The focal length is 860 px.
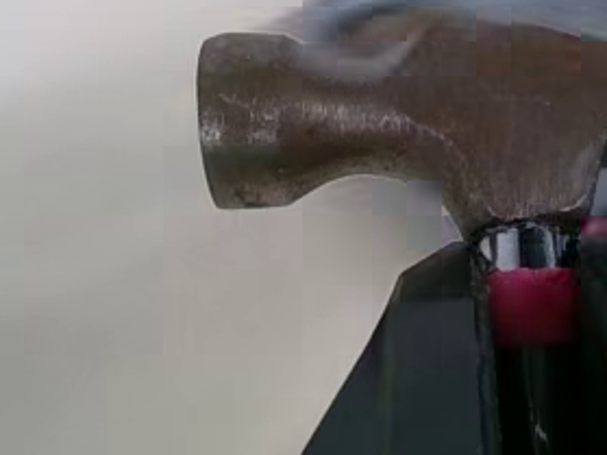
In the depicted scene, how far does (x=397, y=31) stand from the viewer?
0.114 meters

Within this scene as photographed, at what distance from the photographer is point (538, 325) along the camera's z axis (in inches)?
3.37

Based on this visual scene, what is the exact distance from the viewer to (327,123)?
0.108 meters

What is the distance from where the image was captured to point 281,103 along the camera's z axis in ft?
0.361

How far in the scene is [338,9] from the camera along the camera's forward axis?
260 millimetres

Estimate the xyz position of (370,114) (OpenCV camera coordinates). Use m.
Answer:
(0.009, -0.014, 0.107)

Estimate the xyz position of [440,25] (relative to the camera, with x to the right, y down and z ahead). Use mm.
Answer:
(18, -27, 110)

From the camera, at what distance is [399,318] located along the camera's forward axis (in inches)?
3.16

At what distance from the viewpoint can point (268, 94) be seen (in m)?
0.111

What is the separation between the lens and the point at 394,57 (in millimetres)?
109

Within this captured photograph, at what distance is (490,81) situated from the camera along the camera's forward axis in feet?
0.337
